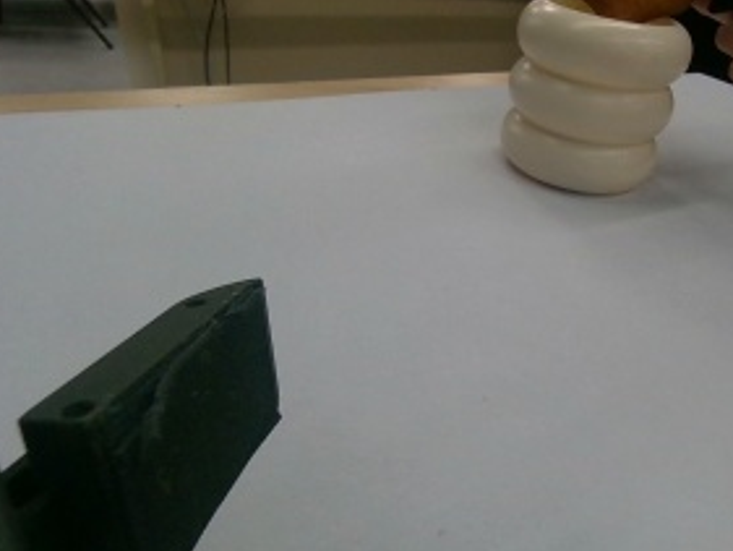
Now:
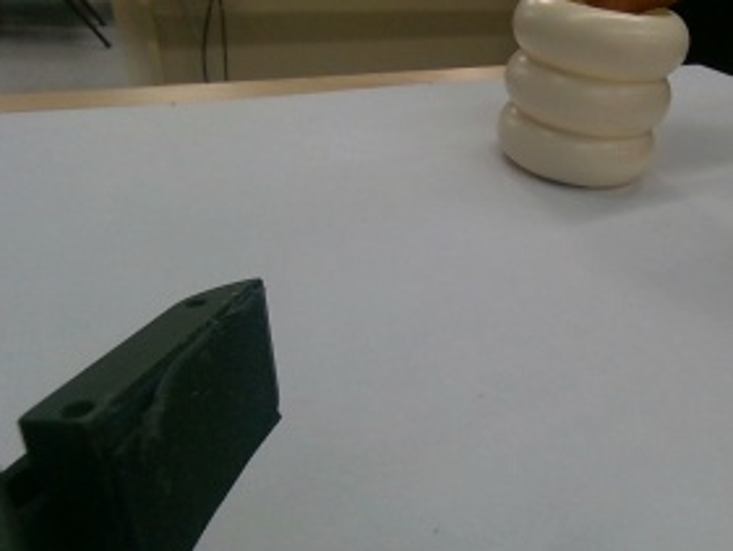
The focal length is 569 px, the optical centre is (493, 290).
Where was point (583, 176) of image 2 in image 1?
[585, 182]
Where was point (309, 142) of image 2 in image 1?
[313, 146]
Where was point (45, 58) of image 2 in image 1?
[47, 59]
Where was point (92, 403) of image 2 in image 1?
on the gripper
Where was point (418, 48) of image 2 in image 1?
[420, 53]
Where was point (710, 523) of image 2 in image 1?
[713, 529]
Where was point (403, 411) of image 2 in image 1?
[407, 415]
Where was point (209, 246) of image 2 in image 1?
[214, 249]
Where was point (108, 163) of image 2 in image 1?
[113, 164]
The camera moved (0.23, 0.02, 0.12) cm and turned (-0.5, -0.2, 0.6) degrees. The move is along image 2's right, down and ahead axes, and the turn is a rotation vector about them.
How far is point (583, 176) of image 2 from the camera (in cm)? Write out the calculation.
Match in image 1: (585, 182)
Lens distortion: small
Without the rotation = (585, 182) rotated by (0.5, 0.2, -0.6) degrees = (586, 176)
Parallax in x = 586 - 583 = 3 px, too small to triangulate
Depth by eye: about 33.9 cm
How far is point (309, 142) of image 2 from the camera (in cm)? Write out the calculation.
Match in image 1: (313, 146)
Lens distortion: small
Without the rotation = (313, 146) rotated by (0.5, 0.2, -0.6) degrees = (313, 143)
Parallax in x = 313 - 309 = 4 px, too small to triangulate
Depth by eye: about 35.6 cm
